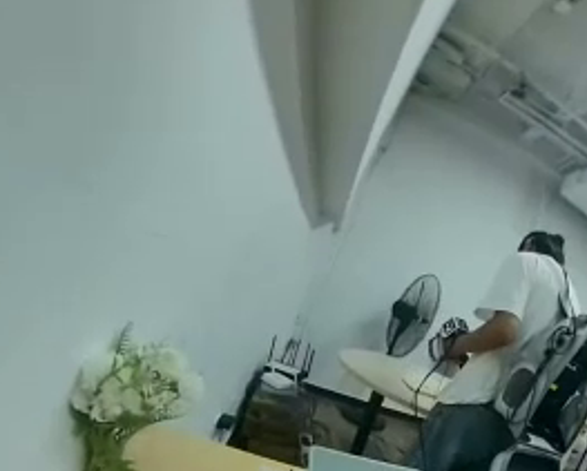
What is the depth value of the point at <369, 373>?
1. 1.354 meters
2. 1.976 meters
1
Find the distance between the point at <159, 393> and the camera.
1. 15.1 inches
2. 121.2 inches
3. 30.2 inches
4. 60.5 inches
1
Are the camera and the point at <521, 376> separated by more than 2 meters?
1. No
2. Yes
1
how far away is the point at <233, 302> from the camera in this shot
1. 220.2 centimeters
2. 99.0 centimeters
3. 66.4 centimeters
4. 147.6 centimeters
2
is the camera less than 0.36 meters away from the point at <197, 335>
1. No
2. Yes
1
